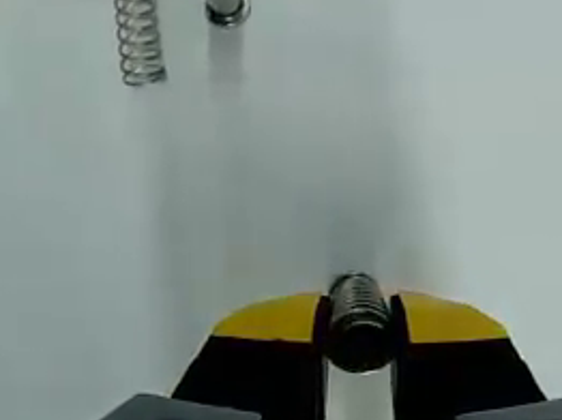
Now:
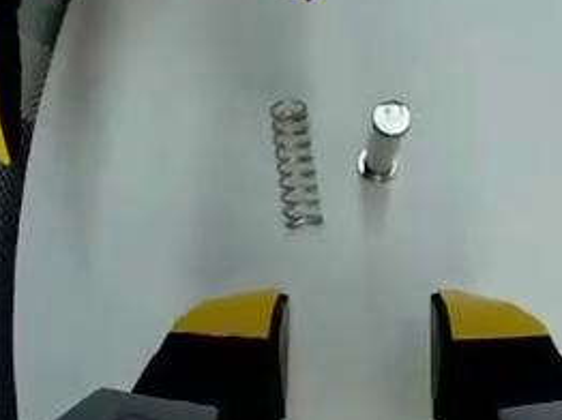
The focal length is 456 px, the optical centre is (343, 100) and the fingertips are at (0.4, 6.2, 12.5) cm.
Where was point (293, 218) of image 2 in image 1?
[136, 74]
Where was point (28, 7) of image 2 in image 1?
out of view
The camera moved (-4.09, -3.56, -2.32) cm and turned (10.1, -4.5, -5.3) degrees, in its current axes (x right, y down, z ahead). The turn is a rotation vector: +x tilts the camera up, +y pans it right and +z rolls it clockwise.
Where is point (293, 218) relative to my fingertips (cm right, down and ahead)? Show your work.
Same point in image 1: (136, 74)
Lens distortion: too large to triangulate
Estimated depth: about 17.9 cm
Right of the camera = (x - centre x) * depth / focal length = (293 - 343) * 17.9 / 456 = -2.0 cm
Down from the camera = (y - centre y) * depth / focal length = (218 - 100) * 17.9 / 456 = 4.6 cm
Offset = (right, down, depth) - fingertips = (-2.0, 4.6, 17.9) - (0.4, 6.2, 12.5) = (-2.4, -1.6, 5.4) cm
Between the fingers? no
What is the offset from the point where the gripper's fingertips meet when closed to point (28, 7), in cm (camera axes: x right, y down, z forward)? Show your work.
Same point in image 1: out of view, so can't triangulate
Estimated depth: about 21.0 cm
Right of the camera: about -17.9 cm
Down from the camera: about -5.3 cm
Offset = (right, down, depth) - fingertips = (-17.9, -5.3, 21.0) - (0.4, 6.2, 12.5) = (-18.3, -11.5, 8.5) cm
Between the fingers? no
